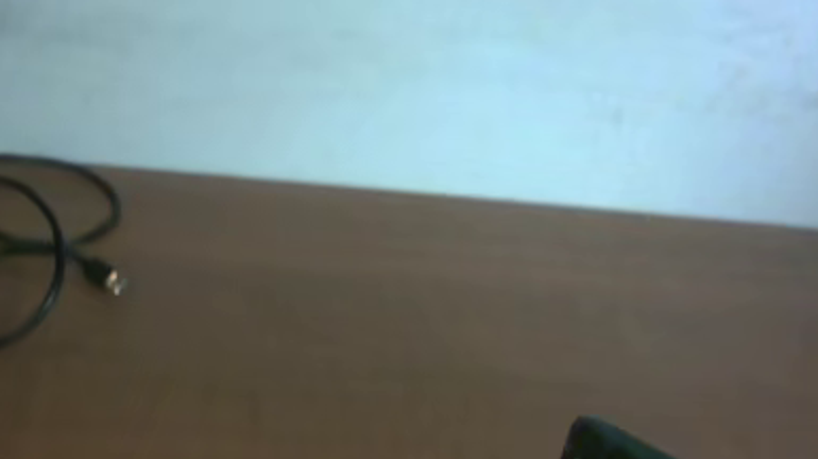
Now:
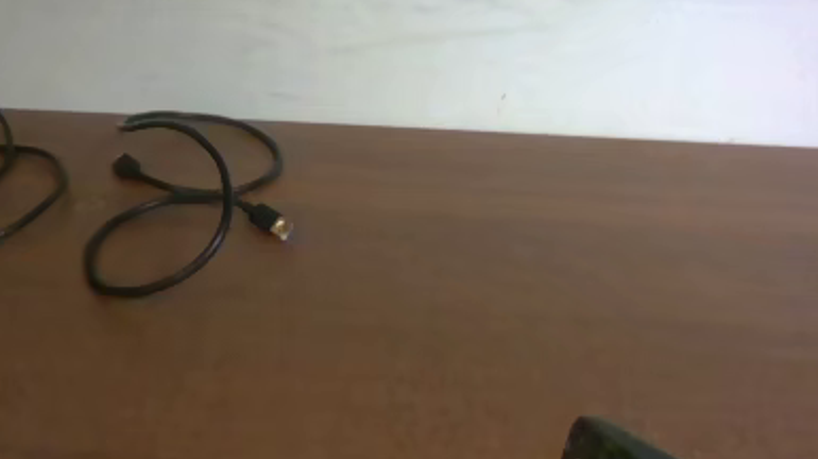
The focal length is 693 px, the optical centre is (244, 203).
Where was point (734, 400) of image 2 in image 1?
[491, 436]
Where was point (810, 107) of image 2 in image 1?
[569, 171]
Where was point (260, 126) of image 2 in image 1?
[99, 171]
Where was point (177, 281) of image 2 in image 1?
[10, 338]
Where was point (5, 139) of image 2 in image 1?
out of view
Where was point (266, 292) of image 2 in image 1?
[98, 347]
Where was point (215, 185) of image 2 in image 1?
[49, 241]
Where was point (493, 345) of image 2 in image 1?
[303, 394]
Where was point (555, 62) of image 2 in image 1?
[370, 124]
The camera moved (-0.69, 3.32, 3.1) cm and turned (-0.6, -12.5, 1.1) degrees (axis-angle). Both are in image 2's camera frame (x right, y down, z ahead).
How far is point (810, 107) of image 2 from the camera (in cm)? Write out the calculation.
Same point in image 1: (569, 171)
Lens distortion: too large to triangulate
Depth by eye ≈ 56.6 cm
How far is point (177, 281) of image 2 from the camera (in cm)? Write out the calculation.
Same point in image 1: (10, 338)
Lens distortion: small
Corrected for the turn = (10, 338) rotated by (0.6, 12.5, -1.1) degrees = (172, 327)
Shift in y = 327 - 281 = 46 px
Pixels from centre = 327 - 203 = 124 px
Depth = (focal length × move down - pixels from centre × move ahead) / shift = (693 × 3.32 - 124 × 3.1) / 46 = (2300.76 - 384.4) / 46 = 1916.36 / 46 = 41.7 cm
